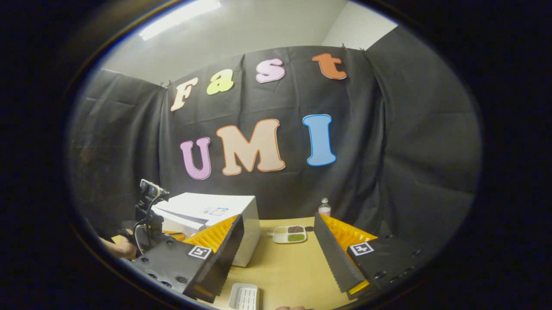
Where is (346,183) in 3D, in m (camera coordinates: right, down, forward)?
(0.407, 0.169, 0.735)

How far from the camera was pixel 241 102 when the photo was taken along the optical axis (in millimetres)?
789

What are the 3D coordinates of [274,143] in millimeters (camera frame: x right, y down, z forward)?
(-17, -93, 765)

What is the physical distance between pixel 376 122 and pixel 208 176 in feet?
3.805

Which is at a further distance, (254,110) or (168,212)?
(254,110)

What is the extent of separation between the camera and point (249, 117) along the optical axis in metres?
0.782

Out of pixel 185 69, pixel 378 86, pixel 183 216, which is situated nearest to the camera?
pixel 183 216

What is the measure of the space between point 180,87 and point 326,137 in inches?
50.92

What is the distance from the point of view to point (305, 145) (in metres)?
0.751

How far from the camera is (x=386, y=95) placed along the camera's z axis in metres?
0.609

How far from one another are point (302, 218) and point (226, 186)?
0.510 metres

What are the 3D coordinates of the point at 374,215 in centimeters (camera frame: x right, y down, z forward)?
(66.5, 44.9, 70.7)

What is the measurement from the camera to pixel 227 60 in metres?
0.815

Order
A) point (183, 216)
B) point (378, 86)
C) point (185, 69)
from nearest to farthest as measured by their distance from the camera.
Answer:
point (183, 216) < point (378, 86) < point (185, 69)

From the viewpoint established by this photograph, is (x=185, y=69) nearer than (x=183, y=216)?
No

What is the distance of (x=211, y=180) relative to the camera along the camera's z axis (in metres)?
0.817

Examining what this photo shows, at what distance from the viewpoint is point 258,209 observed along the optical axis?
0.781m

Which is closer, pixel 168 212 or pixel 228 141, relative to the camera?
pixel 168 212

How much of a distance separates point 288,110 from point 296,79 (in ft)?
0.842

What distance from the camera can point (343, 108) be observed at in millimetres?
723

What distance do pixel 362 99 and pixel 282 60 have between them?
2.055 ft

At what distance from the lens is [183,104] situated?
2.780ft

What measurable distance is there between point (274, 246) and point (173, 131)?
3.643ft
